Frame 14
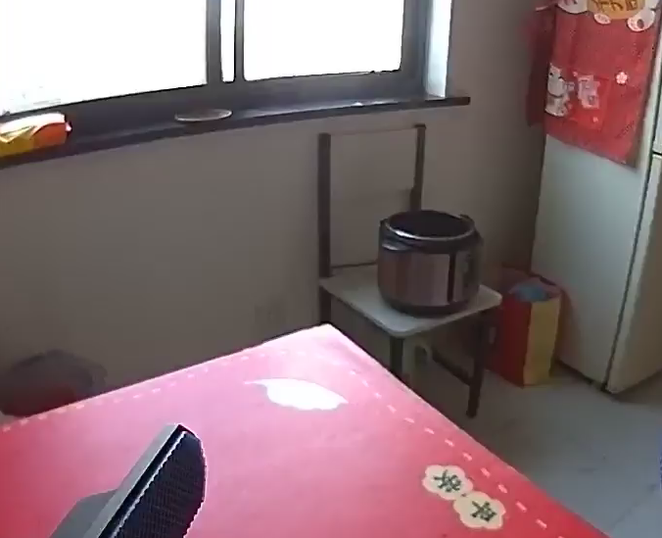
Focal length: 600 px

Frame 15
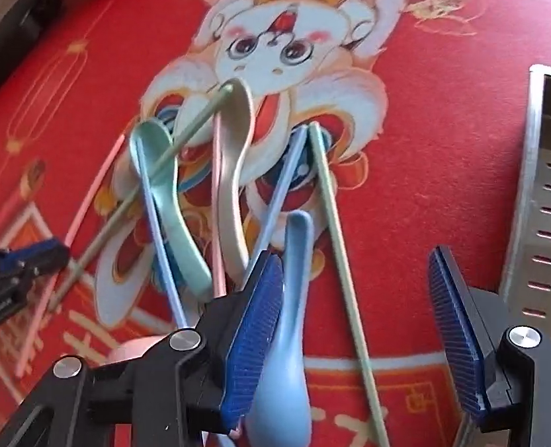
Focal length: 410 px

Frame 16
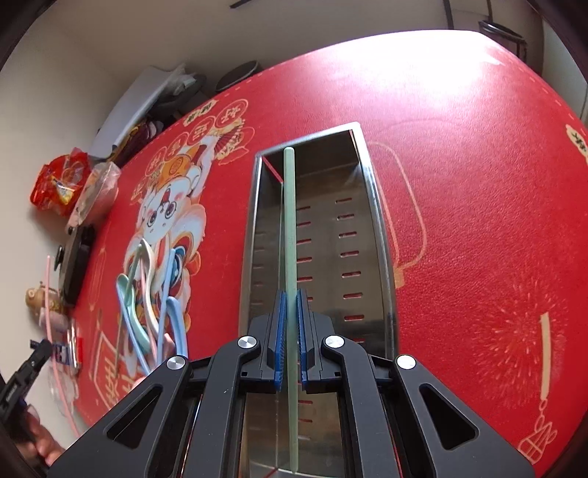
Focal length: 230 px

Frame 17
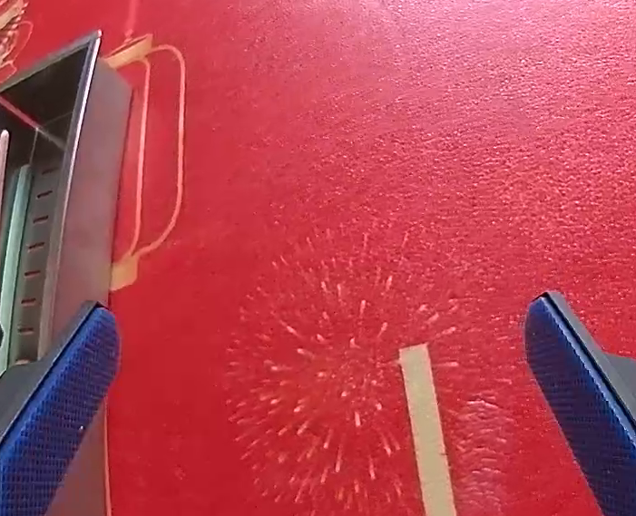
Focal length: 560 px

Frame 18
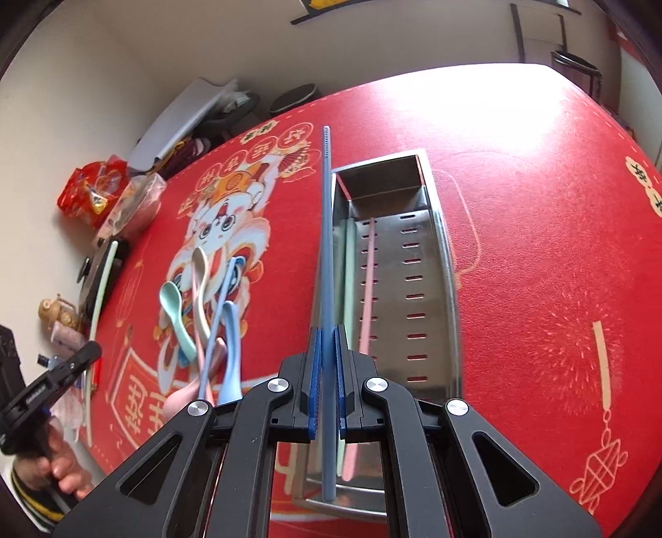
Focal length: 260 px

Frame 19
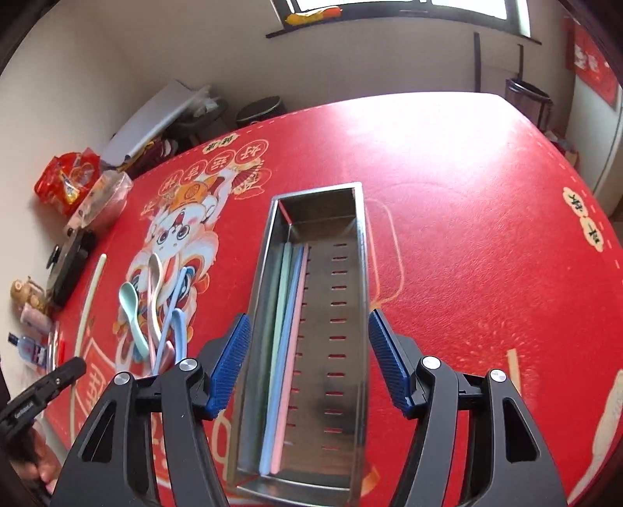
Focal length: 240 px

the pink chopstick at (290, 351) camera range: 0.20 metres
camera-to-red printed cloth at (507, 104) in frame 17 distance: 0.20 metres
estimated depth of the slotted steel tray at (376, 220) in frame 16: 0.12 metres
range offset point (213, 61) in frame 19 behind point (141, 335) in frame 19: 0.58 metres
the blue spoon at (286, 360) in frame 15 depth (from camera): 0.21 metres
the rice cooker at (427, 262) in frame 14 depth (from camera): 1.49 metres
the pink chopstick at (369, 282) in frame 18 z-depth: 0.21 metres
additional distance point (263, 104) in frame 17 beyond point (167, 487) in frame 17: 0.04 metres
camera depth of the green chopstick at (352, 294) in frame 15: 0.22 metres
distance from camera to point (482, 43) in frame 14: 1.82 metres
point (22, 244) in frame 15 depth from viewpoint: 0.33 metres
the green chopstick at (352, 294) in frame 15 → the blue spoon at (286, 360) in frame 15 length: 0.05 metres
